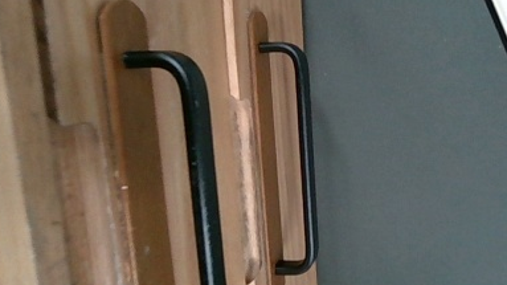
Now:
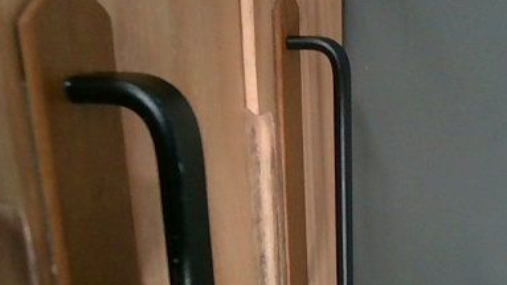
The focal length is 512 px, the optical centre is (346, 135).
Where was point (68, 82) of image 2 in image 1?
[125, 55]
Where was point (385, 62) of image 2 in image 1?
[340, 68]
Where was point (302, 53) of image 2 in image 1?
[271, 57]
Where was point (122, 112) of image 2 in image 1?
[154, 79]
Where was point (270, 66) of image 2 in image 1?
[247, 65]
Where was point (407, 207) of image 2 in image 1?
[364, 189]
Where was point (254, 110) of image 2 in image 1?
[236, 96]
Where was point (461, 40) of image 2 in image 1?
[399, 47]
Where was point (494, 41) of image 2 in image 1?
[426, 47]
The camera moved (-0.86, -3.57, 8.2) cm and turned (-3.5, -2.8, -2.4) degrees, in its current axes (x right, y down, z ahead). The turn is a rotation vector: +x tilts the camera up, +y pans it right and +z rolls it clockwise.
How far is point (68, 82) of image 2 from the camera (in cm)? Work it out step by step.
Match in image 1: (125, 55)
Lens distortion: small
With the camera's turn undone = (125, 55) rotated by (3.5, 2.8, 2.4) degrees = (156, 16)
Shift in x = 156 - 68 = 88 px
Pixels from centre = 156 - 346 = -190 px
Depth = (focal length * move right - pixels from centre * move ahead) / shift = (512 * (-0.86) - (-190) * 8.2) / 88 = (-440.32 - (-1558)) / 88 = 1117.68 / 88 = 12.7 cm
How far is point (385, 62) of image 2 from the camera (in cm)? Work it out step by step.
Match in image 1: (340, 68)
Lens distortion: small
With the camera's turn undone = (340, 68) rotated by (3.5, 2.8, 2.4) degrees = (369, 36)
Shift in y = 36 - 62 = -26 px
Pixels from centre = 36 - 135 = -99 px
Depth = (focal length * move down - pixels from centre * move ahead) / shift = (512 * (-3.57) - (-99) * 8.2) / (-26) = (-1827.84 - (-811.8)) / (-26) = -1016.04 / (-26) = 39.1 cm
